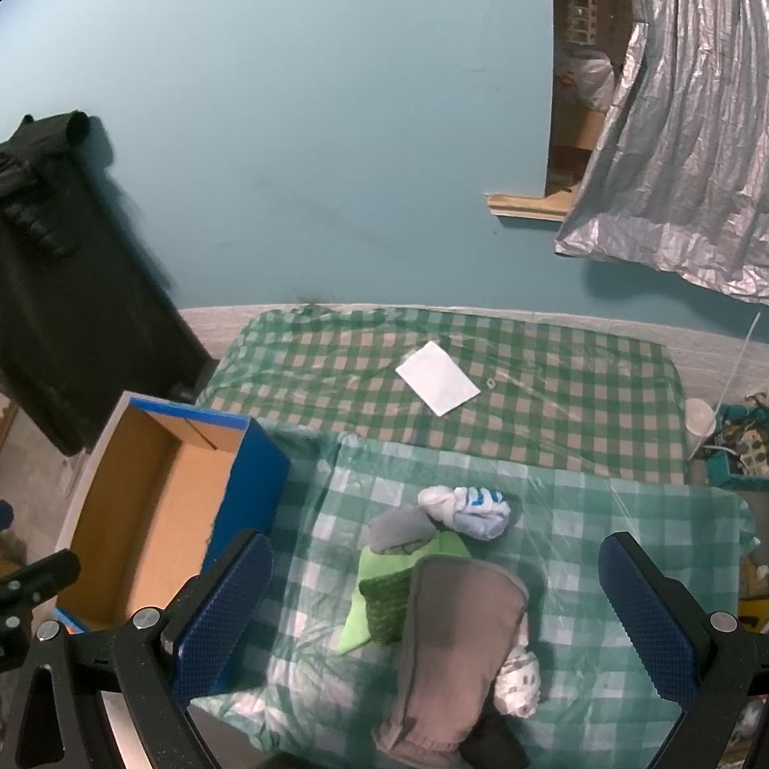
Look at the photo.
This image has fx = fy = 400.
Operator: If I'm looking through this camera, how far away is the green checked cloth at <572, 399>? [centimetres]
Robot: Around 88.9 cm
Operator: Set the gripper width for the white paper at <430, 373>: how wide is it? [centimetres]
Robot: Around 11.6 cm
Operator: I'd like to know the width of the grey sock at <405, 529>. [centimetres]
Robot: Around 6.8 cm
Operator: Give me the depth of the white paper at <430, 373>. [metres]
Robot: Around 0.938 m
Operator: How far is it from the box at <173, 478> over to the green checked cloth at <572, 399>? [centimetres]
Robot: Around 81.1 cm
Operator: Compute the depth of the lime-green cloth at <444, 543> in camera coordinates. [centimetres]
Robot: Around 42.2 cm
